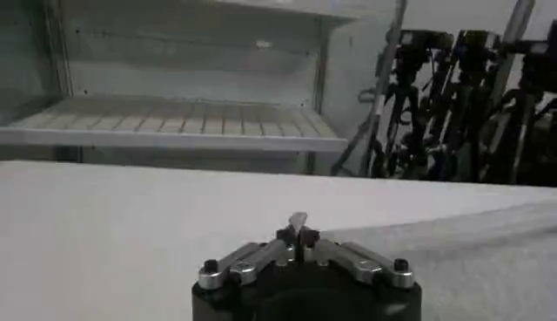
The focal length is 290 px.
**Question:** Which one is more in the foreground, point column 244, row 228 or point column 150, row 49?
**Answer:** point column 244, row 228

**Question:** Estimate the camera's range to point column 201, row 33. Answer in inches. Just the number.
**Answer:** 40.0

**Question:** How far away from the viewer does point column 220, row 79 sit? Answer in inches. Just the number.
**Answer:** 42.9

